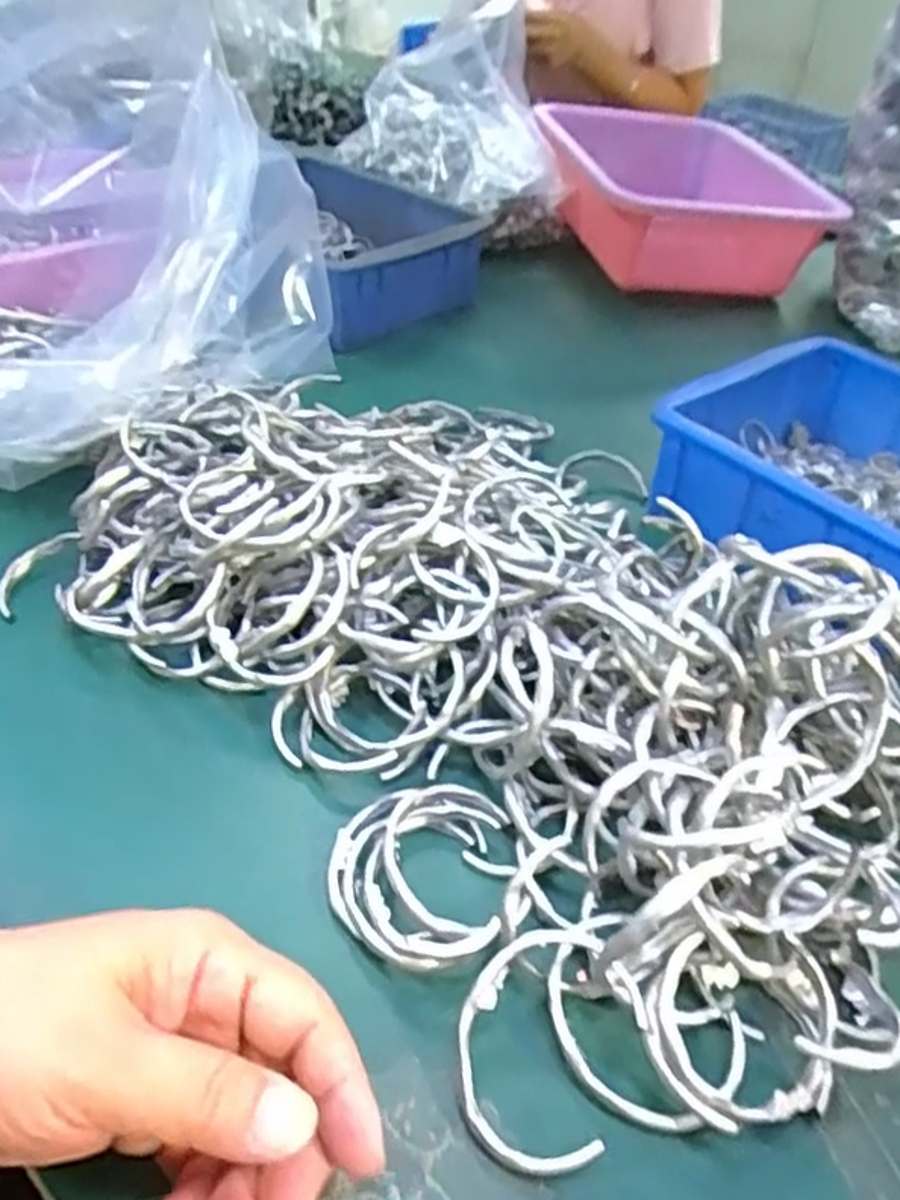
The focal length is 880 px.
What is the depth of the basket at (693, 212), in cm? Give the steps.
Opposite edges: (563, 184), (852, 214)
True size ≈ 28.2 cm
Size in pixels = √((852 - 563)² + (214 - 184)²) = 291 px
Depth = focal length × true size / size in pixels = 880 × 28.2 / 291 = 85.3 cm
